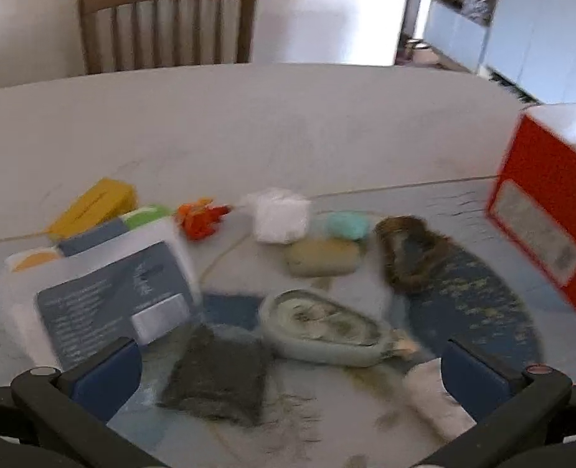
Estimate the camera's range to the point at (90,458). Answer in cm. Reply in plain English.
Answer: Estimated at 6.4 centimeters.
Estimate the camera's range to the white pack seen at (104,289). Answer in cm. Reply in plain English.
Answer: Estimated at 24.1 centimeters.
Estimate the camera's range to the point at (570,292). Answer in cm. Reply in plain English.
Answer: Estimated at 32.3 centimeters.
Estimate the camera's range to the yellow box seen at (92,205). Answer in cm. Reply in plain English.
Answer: Estimated at 31.4 centimeters.
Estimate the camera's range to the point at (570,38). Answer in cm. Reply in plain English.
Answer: Estimated at 183.8 centimeters.
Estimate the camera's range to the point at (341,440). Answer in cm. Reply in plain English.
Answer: Estimated at 23.5 centimeters.
